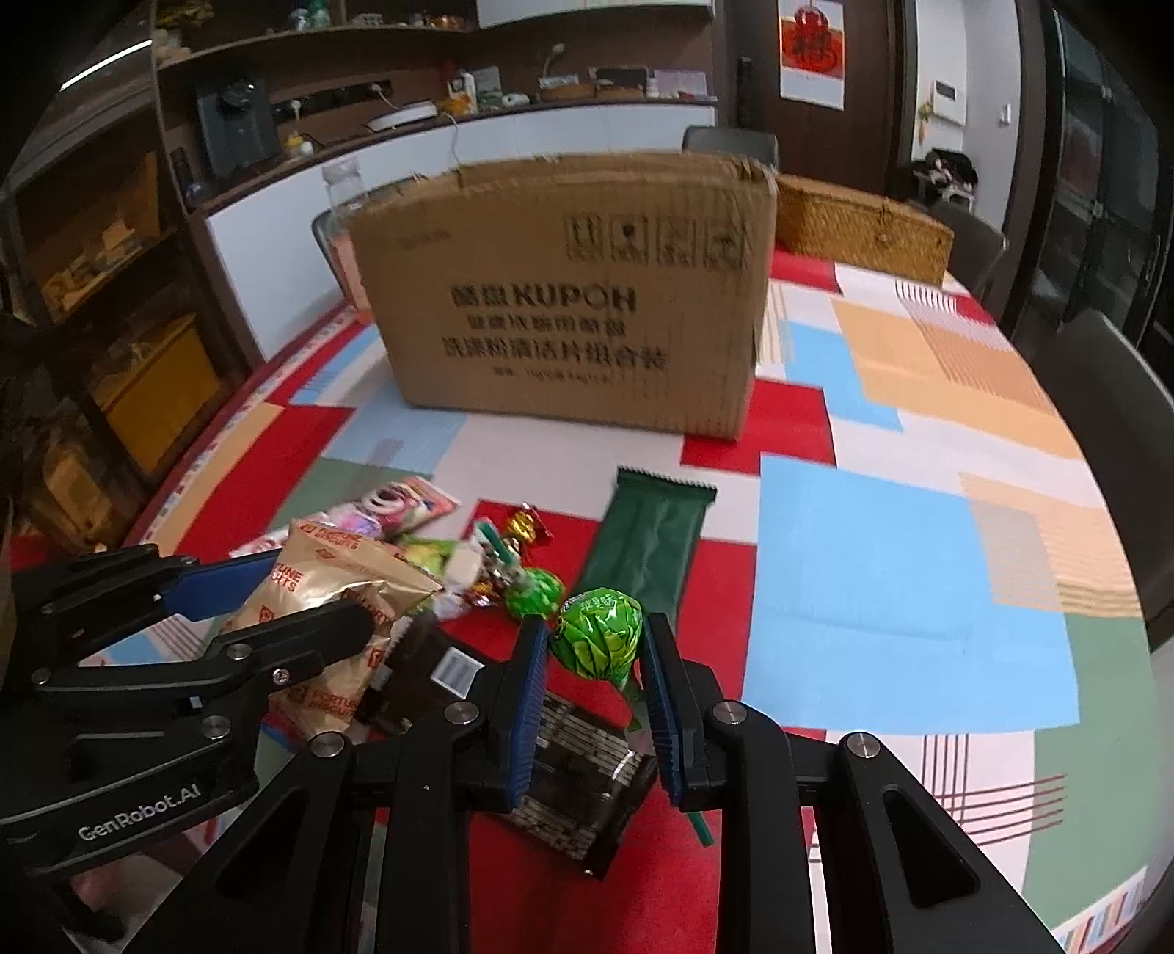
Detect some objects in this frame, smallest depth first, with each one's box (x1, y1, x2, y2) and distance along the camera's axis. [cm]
- gold wrapped candy: [465, 575, 502, 608], 19.6 cm
- cardboard box: [351, 153, 776, 438], 19.8 cm
- dark green snack packet: [572, 467, 716, 627], 20.6 cm
- pink candy packet: [230, 476, 460, 557], 21.6 cm
- gold wrapped candy: [502, 503, 552, 558], 21.8 cm
- clear plastic bottle: [322, 156, 371, 319], 31.9 cm
- wicker basket: [776, 175, 953, 286], 42.8 cm
- black chair: [311, 175, 423, 289], 64.0 cm
- black chair: [682, 125, 780, 170], 119.4 cm

